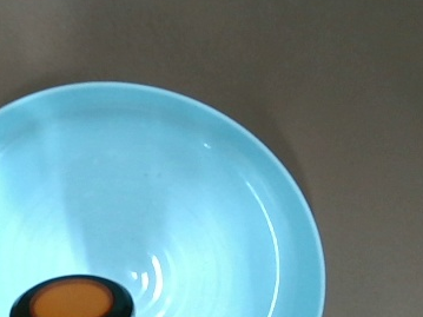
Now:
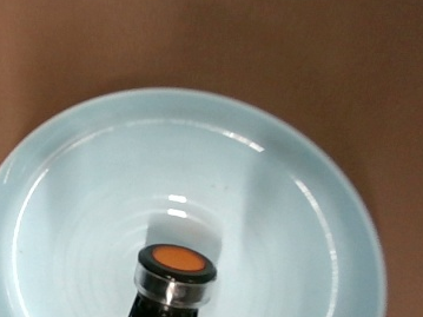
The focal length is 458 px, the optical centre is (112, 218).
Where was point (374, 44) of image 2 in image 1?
[278, 14]
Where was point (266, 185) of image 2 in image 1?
[197, 166]
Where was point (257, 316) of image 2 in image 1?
[210, 297]
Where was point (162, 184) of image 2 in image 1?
[95, 180]
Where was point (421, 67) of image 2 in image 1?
[325, 32]
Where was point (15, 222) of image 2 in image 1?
out of view
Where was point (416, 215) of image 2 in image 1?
[345, 175]
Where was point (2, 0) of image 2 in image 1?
out of view
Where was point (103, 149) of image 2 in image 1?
[30, 153]
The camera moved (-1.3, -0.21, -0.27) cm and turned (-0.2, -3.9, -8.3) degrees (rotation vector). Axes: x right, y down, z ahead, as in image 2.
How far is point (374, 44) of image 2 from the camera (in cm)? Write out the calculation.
Match in image 1: (278, 14)
Lens distortion: small
Corrected for the turn = (278, 14) rotated by (0.2, 3.9, 8.3) degrees = (344, 35)
Disparity in x = 344 - 374 = -30 px
Pixels from centre = 344 - 112 = 232 px
Depth = (focal length · move right - pixels from centre · move ahead) / disparity = (458 · (-1.3) - 232 · (-0.27)) / (-30) = (-595.4 - (-62.64)) / (-30) = -532.76 / (-30) = 17.8 cm
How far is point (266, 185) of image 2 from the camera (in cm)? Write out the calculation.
Match in image 1: (197, 166)
Lens distortion: small
Corrected for the turn = (197, 166) rotated by (0.2, 3.9, 8.3) degrees = (237, 179)
Disparity in x = 237 - 266 = -29 px
Pixels from centre = 237 - 112 = 125 px
Depth = (focal length · move right - pixels from centre · move ahead) / disparity = (458 · (-1.3) - 125 · (-0.27)) / (-29) = (-595.4 - (-33.75)) / (-29) = -561.65 / (-29) = 19.4 cm
